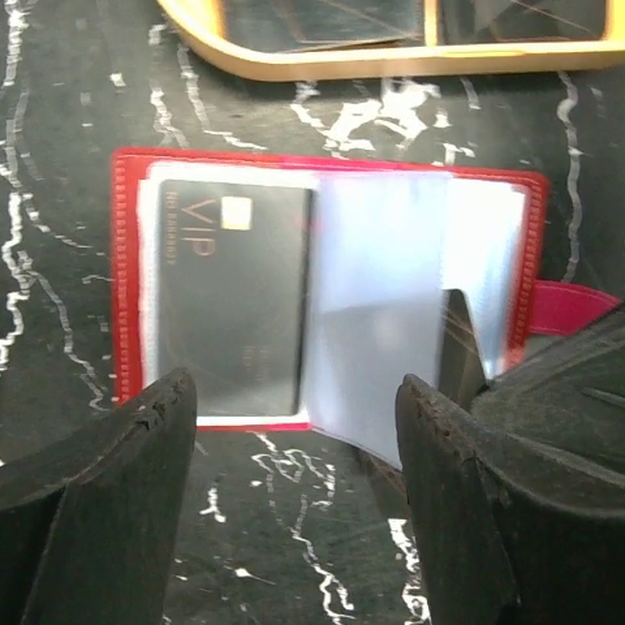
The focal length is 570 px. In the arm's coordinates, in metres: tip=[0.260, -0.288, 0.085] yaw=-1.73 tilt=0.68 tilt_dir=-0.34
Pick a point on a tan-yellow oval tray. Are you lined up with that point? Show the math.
Tan-yellow oval tray: at (439, 55)
Spot straight below the gripper: (272, 333)
Error right in the picture ~ 0.048 m
Error up in the picture ~ 0.091 m
Picture right, in the arm's axes = (cos(yaw), sin(yaw)) = (cos(-1.73), sin(-1.73)) = (-0.159, -0.987)
Picture up, in the arm's axes = (-sin(yaw), cos(yaw)) = (0.987, -0.159)
Move = error right * picture right + error up * picture up = 0.048 * (-0.159, -0.987) + 0.091 * (0.987, -0.159) = (0.082, -0.062) m
Goal = tip + move = (0.260, -0.288) + (0.082, -0.062) = (0.342, -0.350) m
Length of the move = sqrt(0.082**2 + (-0.062)**2) = 0.103 m
Lined up (within 0.02 m)? 0.103 >= 0.02, so no
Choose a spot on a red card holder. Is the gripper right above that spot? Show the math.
Red card holder: at (128, 288)
Spot straight below the gripper: (272, 333)
Error right in the picture ~ -0.051 m
Error up in the picture ~ 0.017 m
Picture right, in the arm's axes = (cos(yaw), sin(yaw)) = (cos(-1.73), sin(-1.73)) = (-0.159, -0.987)
Picture up, in the arm's axes = (-sin(yaw), cos(yaw)) = (0.987, -0.159)
Move = error right * picture right + error up * picture up = -0.051 * (-0.159, -0.987) + 0.017 * (0.987, -0.159) = (0.025, 0.048) m
Goal = tip + move = (0.260, -0.288) + (0.025, 0.048) = (0.285, -0.240) m
Length of the move = sqrt(0.025**2 + 0.048**2) = 0.054 m
Lined up (within 0.02 m)? 0.054 >= 0.02, so no
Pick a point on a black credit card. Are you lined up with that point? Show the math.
Black credit card: at (233, 300)
Spot straight below the gripper: (272, 333)
Error right in the picture ~ -0.014 m
Error up in the picture ~ 0.013 m
Picture right, in the arm's axes = (cos(yaw), sin(yaw)) = (cos(-1.73), sin(-1.73)) = (-0.159, -0.987)
Picture up, in the arm's axes = (-sin(yaw), cos(yaw)) = (0.987, -0.159)
Move = error right * picture right + error up * picture up = -0.014 * (-0.159, -0.987) + 0.013 * (0.987, -0.159) = (0.015, 0.012) m
Goal = tip + move = (0.260, -0.288) + (0.015, 0.012) = (0.275, -0.276) m
Length of the move = sqrt(0.015**2 + 0.012**2) = 0.019 m
Lined up (within 0.02 m)? 0.019 < 0.02, so yes
